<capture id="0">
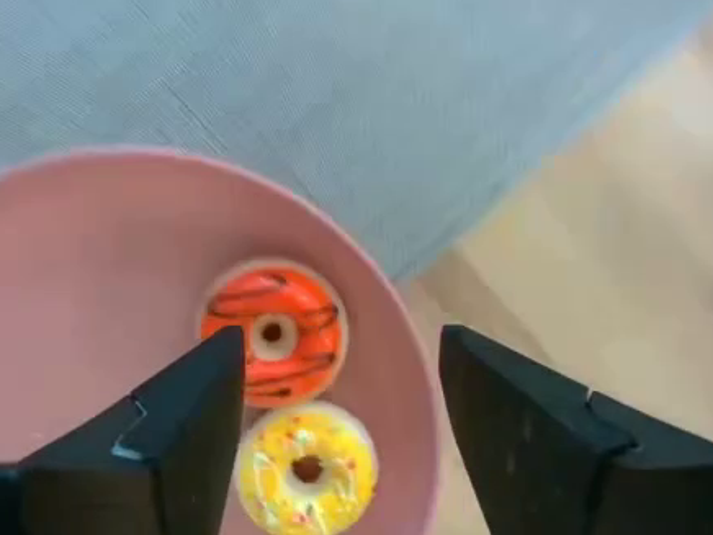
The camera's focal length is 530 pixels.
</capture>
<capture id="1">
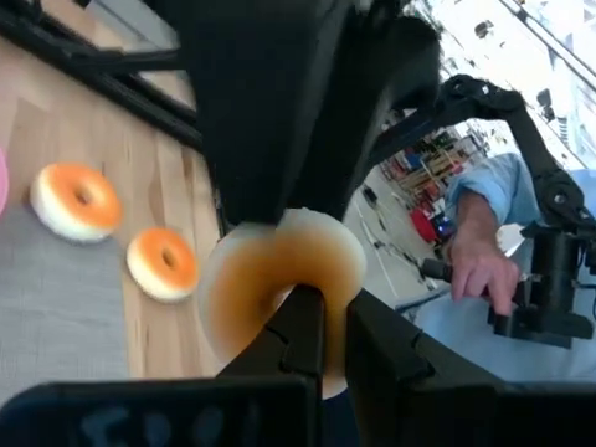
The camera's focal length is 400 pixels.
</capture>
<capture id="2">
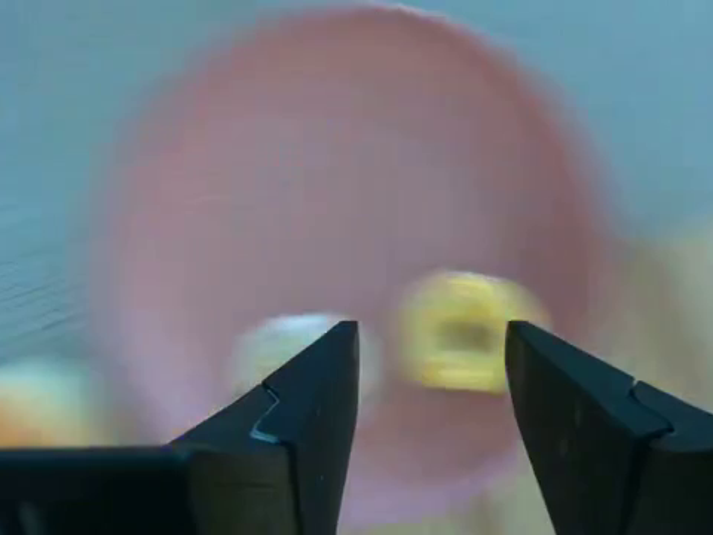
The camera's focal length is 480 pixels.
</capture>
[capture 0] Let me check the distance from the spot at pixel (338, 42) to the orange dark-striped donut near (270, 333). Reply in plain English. They're about 0.11 metres apart.
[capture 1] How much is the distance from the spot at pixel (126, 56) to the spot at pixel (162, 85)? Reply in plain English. 0.11 metres
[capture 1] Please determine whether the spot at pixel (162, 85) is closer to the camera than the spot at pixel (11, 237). no
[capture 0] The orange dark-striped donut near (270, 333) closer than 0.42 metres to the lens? yes
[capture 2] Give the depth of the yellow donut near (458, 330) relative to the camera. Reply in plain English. Roughly 0.19 metres from the viewpoint.
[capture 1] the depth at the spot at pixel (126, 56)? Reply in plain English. 0.53 metres from the camera.
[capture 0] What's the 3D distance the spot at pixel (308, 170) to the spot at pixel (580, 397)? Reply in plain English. That's roughly 0.14 metres.
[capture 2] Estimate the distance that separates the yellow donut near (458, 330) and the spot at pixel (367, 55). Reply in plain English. Around 0.12 metres.
